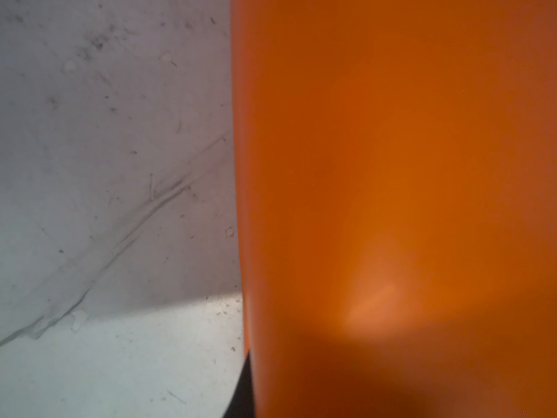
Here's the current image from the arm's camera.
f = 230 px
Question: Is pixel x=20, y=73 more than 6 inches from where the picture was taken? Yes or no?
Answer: No

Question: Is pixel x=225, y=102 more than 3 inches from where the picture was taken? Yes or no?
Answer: Yes

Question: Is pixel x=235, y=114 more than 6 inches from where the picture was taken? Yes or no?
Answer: No

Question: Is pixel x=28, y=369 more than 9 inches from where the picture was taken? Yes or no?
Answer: No

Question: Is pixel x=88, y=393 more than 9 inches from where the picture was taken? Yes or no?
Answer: No

